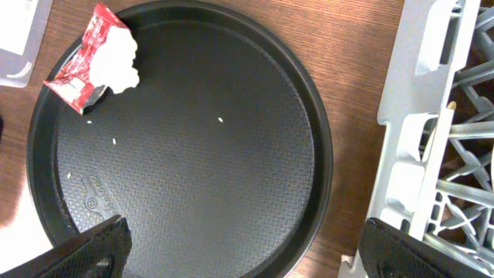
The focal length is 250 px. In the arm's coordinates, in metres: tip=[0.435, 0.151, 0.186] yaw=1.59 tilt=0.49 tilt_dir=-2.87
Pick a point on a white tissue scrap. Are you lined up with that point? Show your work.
White tissue scrap: pixel (112, 72)
Going straight down, the gripper lands at: (268, 177)
Error right in the picture ≈ -0.173 m
Error up in the picture ≈ 0.117 m
Picture right, in the arm's axes = (cos(yaw), sin(yaw)) = (cos(1.59), sin(1.59)) = (-0.019, 1.000)
Picture up, in the arm's axes = (-sin(yaw), cos(yaw)) = (-1.000, -0.019)
Move = error right · picture right + error up · picture up = -0.173 · (-0.019, 1.000) + 0.117 · (-1.000, -0.019) = (-0.114, -0.175) m
Target = tip + move = (0.435, 0.151) + (-0.114, -0.175) = (0.321, -0.024) m
Length of the move = √((-0.114)² + (-0.175)²) = 0.209 m
Lined up (within 0.02 m)? 0.209 ≥ 0.02, so no
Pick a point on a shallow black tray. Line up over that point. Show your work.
Shallow black tray: pixel (211, 174)
Going straight down, the gripper lands at: (268, 177)
Error right in the picture ≈ -0.066 m
Error up in the picture ≈ 0.003 m
Picture right, in the arm's axes = (cos(yaw), sin(yaw)) = (cos(1.59), sin(1.59)) = (-0.019, 1.000)
Picture up, in the arm's axes = (-sin(yaw), cos(yaw)) = (-1.000, -0.019)
Move = error right · picture right + error up · picture up = -0.066 · (-0.019, 1.000) + 0.003 · (-1.000, -0.019) = (-0.002, -0.066) m
Target = tip + move = (0.435, 0.151) + (-0.002, -0.066) = (0.433, 0.085) m
Length of the move = √((-0.002)² + (-0.066)²) = 0.066 m
Lined up to begin with (within 0.02 m)? 0.066 ≥ 0.02, so no
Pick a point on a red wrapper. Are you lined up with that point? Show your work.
Red wrapper: pixel (71, 85)
Going straight down, the gripper lands at: (268, 177)
Error right in the picture ≈ -0.235 m
Error up in the picture ≈ 0.109 m
Picture right, in the arm's axes = (cos(yaw), sin(yaw)) = (cos(1.59), sin(1.59)) = (-0.019, 1.000)
Picture up, in the arm's axes = (-sin(yaw), cos(yaw)) = (-1.000, -0.019)
Move = error right · picture right + error up · picture up = -0.235 · (-0.019, 1.000) + 0.109 · (-1.000, -0.019) = (-0.105, -0.237) m
Target = tip + move = (0.435, 0.151) + (-0.105, -0.237) = (0.330, -0.086) m
Length of the move = √((-0.105)² + (-0.237)²) = 0.259 m
Lined up (within 0.02 m)? 0.259 ≥ 0.02, so no
